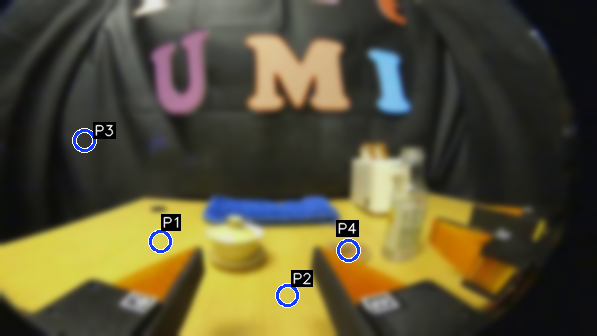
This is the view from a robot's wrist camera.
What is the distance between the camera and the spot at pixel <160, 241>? 31.8 cm
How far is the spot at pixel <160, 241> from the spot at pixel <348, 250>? 34.1 cm
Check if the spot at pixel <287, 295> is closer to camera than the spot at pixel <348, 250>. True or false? True
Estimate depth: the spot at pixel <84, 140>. 44.8 cm
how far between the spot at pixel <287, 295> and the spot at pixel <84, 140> 81.0 cm
